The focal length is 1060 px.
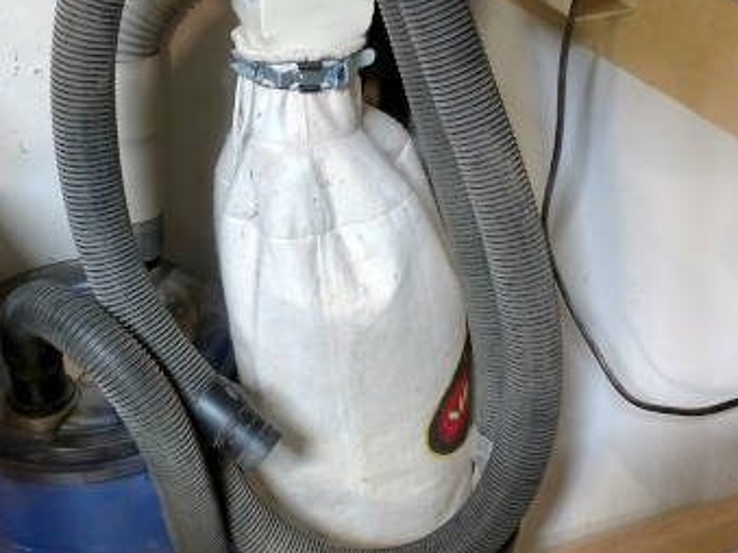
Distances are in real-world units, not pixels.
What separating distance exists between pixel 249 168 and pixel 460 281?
9.9 inches

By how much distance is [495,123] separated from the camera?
926 millimetres

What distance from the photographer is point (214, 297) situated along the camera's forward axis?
4.09ft

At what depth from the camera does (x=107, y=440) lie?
3.60ft

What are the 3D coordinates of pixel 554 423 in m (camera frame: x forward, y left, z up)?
(1.08, -0.18, -0.15)

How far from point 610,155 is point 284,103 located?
34cm

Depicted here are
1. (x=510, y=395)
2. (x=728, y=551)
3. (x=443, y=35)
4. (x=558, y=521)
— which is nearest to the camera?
(x=728, y=551)

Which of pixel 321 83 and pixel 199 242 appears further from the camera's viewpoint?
pixel 199 242

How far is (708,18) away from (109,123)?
513 millimetres

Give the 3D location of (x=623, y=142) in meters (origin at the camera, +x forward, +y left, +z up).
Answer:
(1.06, -0.25, 0.13)

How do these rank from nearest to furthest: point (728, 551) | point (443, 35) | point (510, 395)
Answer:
point (728, 551) < point (443, 35) < point (510, 395)

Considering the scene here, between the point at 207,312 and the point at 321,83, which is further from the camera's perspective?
the point at 207,312

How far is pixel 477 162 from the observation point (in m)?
0.93

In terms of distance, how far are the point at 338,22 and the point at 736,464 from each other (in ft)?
1.89

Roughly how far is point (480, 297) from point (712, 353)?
0.75 ft

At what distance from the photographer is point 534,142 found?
120 cm

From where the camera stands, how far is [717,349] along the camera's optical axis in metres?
1.03

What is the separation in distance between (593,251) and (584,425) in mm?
241

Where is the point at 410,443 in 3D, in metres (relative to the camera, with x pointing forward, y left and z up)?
(1.13, -0.04, -0.18)

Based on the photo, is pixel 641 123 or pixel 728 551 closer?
pixel 728 551

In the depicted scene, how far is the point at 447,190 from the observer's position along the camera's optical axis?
3.45 ft

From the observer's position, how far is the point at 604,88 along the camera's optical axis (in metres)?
1.06

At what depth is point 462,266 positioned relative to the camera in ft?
3.57
